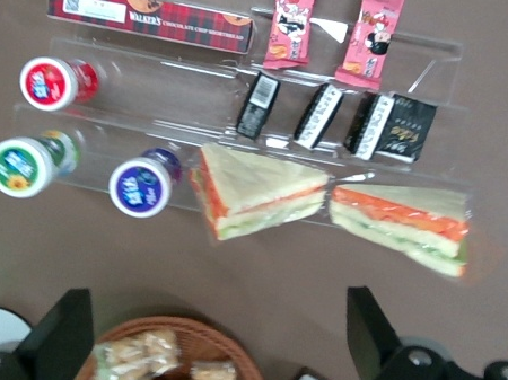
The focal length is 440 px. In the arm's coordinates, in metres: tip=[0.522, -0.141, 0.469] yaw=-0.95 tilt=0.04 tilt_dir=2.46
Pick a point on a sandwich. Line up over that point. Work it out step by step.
Sandwich: pixel (250, 192)
Going straight down, the gripper lands at: (256, 149)
Error right in the picture ≈ -0.003 m
Error up in the picture ≈ -0.025 m
Picture right, in the arm's axes = (cos(yaw), sin(yaw)) = (cos(-0.95), sin(-0.95)) = (0.582, -0.813)
Picture up, in the arm's axes = (-sin(yaw), cos(yaw)) = (0.813, 0.582)
Move = error right × picture right + error up × picture up = -0.003 × (0.582, -0.813) + (-0.025) × (0.813, 0.582) = (-0.022, -0.012) m
Target = tip + move = (0.522, -0.141) + (-0.022, -0.012) = (0.500, -0.153) m
Length of the move = √((-0.022)² + (-0.012)²) = 0.025 m
Lined up before the move (within 0.02 m)? 0.025 ≥ 0.02, so no
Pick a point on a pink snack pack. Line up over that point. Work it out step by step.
Pink snack pack: pixel (362, 65)
Going straight down, the gripper lands at: (256, 149)
Error right in the picture ≈ 0.131 m
Error up in the picture ≈ 0.091 m
Picture right, in the arm's axes = (cos(yaw), sin(yaw)) = (cos(-0.95), sin(-0.95)) = (0.582, -0.813)
Picture up, in the arm's axes = (-sin(yaw), cos(yaw)) = (0.813, 0.582)
Move = error right × picture right + error up × picture up = 0.131 × (0.582, -0.813) + 0.091 × (0.813, 0.582) = (0.150, -0.054) m
Target = tip + move = (0.522, -0.141) + (0.150, -0.054) = (0.672, -0.195) m
Length of the move = √(0.150² + (-0.054)²) = 0.159 m
Lined up before the move (within 0.02 m)? 0.159 ≥ 0.02, so no
